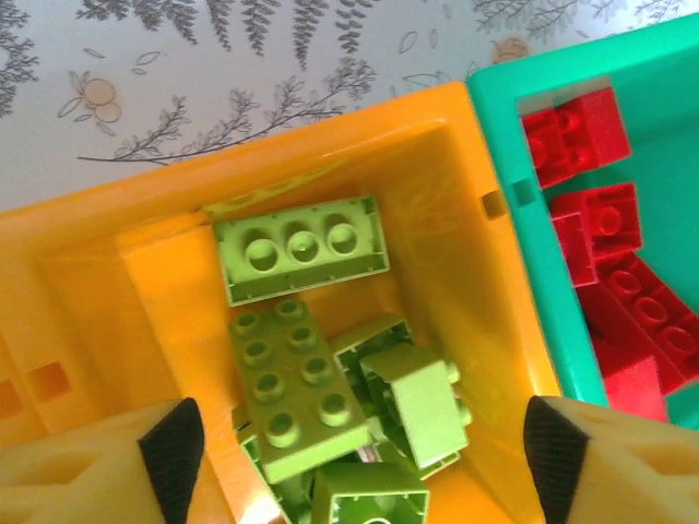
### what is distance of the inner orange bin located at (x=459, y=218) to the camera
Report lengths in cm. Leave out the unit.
12.1

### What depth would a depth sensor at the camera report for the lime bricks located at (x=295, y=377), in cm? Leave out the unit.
13.9

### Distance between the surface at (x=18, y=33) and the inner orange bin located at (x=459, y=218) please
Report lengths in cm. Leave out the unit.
16.5

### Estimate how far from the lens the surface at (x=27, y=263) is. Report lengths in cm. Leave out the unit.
8.5

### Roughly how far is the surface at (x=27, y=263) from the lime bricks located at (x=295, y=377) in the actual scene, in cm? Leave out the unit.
8.0

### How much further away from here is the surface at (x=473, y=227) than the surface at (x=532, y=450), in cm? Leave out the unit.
2.4

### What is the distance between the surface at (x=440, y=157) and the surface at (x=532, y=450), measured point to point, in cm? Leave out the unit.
7.7

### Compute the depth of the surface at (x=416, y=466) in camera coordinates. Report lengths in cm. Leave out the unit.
13.7

